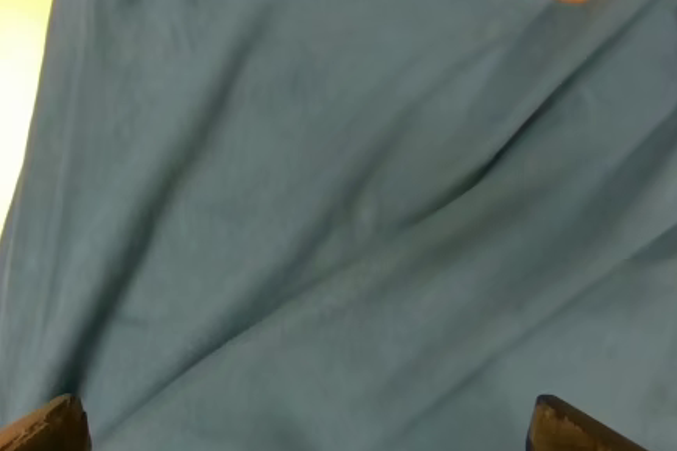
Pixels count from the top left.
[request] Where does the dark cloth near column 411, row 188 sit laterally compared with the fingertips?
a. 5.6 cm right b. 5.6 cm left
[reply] a
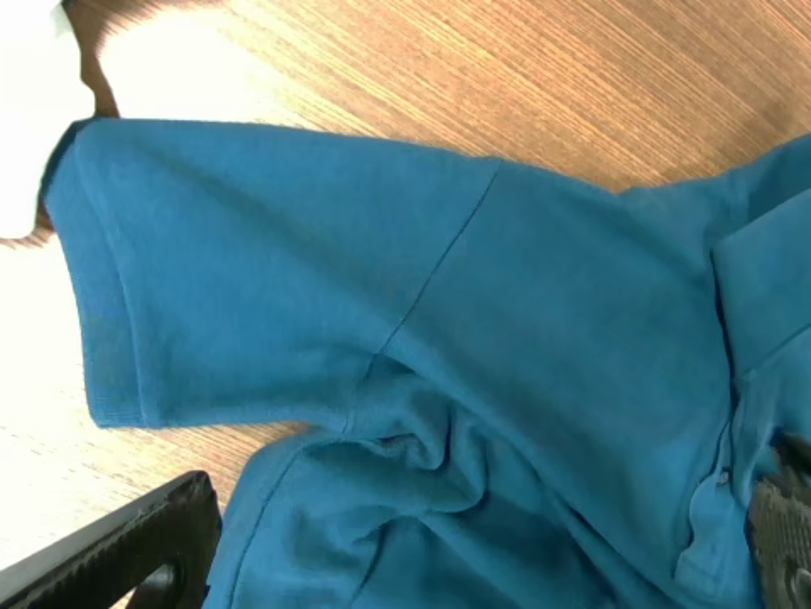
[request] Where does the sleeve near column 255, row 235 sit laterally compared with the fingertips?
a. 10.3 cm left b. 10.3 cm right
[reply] a
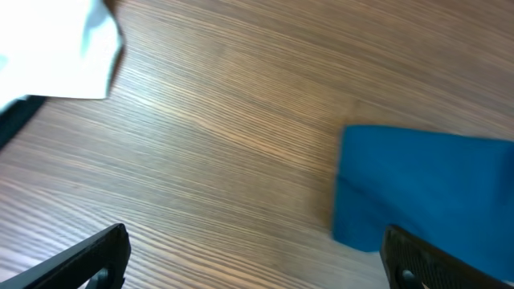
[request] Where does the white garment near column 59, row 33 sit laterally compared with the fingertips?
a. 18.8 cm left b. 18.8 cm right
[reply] a
